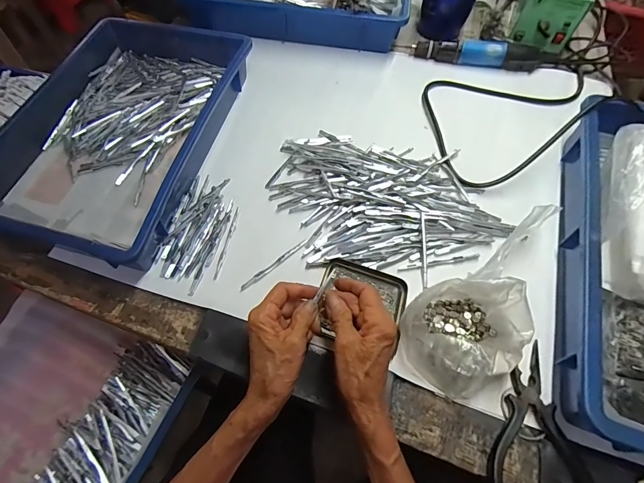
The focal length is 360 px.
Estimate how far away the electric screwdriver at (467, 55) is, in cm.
63.7
